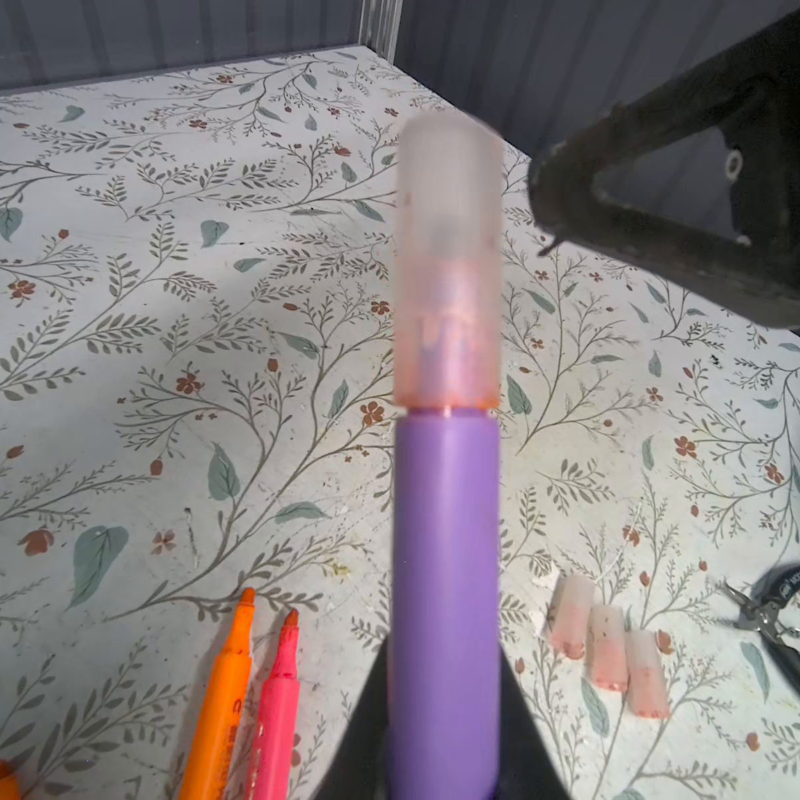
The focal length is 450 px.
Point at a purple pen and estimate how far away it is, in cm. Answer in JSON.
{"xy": [443, 645], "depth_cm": 5.5}
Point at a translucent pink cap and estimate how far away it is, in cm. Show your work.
Location: (430, 293)
Edge pixels: (399, 259), (500, 260)
Size in the image = sqrt((500 - 399)^2 + (260 - 259)^2) = 101 px
Physical size ≈ 1.4 cm
Depth = focal length * physical size / size in the image = 450 * 1.4 / 101 = 6.2 cm
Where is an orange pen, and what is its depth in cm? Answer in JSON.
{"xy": [217, 745], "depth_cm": 7.0}
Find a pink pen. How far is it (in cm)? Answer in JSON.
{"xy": [279, 701], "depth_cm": 17.7}
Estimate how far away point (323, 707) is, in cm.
19.2
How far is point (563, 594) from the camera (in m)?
0.244
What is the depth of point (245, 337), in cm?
28.8
